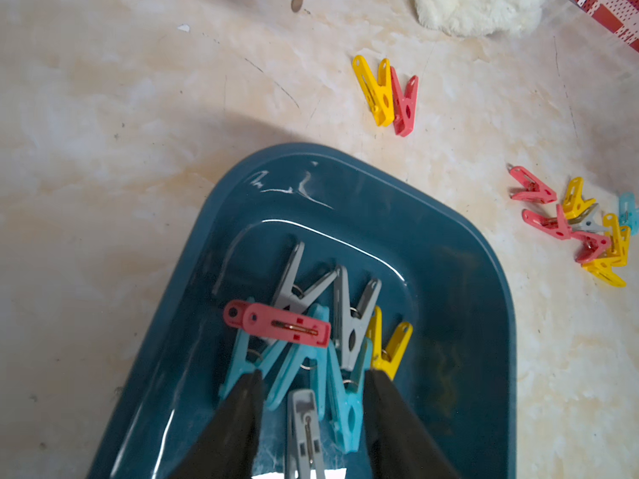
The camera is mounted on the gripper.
Viewing this photo on a small screen that starts at the top and scrolls down, which of the grey clothespin at column 305, row 453 or the red clothespin at column 268, row 321 comes into view first?
the red clothespin
If this photo were turned upside down, which would then appear higher in it: the light blue clothespin at column 299, row 351 or the grey clothespin at column 305, row 453?
the grey clothespin
